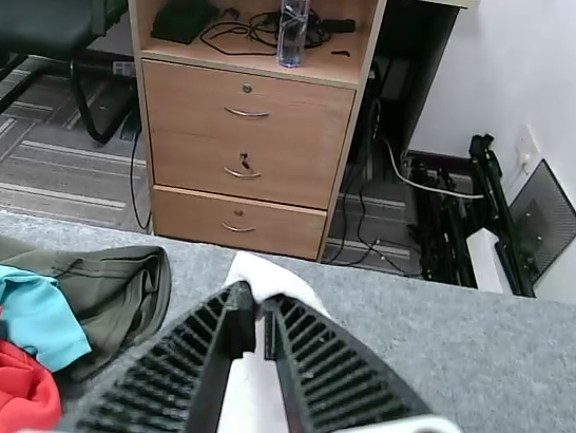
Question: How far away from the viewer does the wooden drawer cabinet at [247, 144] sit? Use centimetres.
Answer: 117.3 centimetres.

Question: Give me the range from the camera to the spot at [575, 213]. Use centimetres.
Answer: 112.1 centimetres.

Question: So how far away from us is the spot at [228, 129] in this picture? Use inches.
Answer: 45.3 inches.

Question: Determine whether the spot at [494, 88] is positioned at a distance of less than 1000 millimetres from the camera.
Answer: No.

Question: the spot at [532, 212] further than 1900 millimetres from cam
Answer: No.

